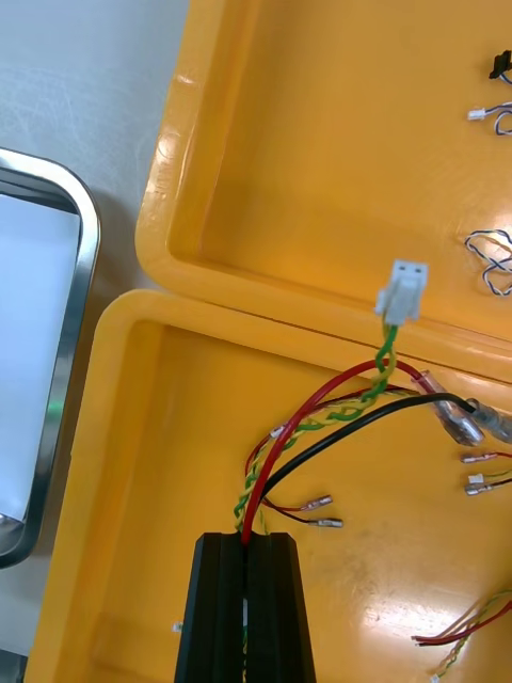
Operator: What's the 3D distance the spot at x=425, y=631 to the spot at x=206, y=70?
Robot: 37.0 cm
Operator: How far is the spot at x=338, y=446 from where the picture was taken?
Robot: 27.5 cm
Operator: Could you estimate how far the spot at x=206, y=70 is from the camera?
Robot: 18.5 cm
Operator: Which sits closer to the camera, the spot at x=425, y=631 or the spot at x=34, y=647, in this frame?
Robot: the spot at x=34, y=647
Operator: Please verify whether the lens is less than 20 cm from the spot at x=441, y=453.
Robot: no
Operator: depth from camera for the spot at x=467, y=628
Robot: 29.1 cm
